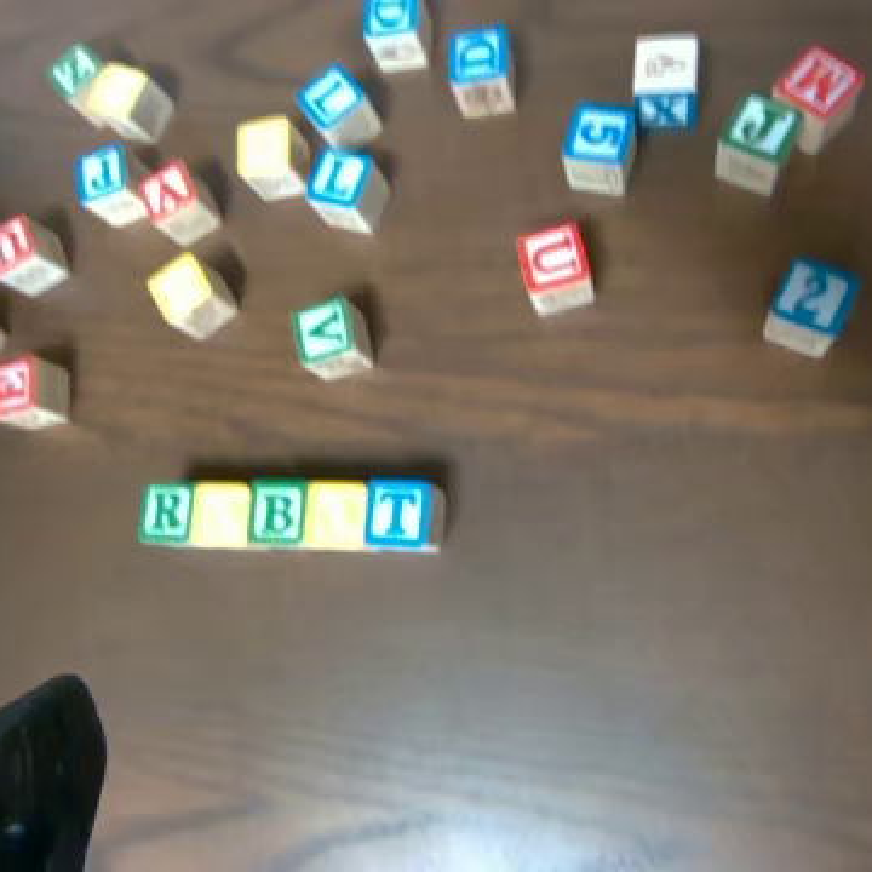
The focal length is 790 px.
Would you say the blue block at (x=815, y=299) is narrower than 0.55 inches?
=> no
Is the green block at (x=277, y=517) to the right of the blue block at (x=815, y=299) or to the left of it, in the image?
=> left
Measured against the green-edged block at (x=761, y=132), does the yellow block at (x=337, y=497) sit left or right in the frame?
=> left
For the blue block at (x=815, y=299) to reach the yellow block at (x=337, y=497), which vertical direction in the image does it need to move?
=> down
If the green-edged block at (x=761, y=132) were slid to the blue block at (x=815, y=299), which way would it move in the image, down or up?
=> down
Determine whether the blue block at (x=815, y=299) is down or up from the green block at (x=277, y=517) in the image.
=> up
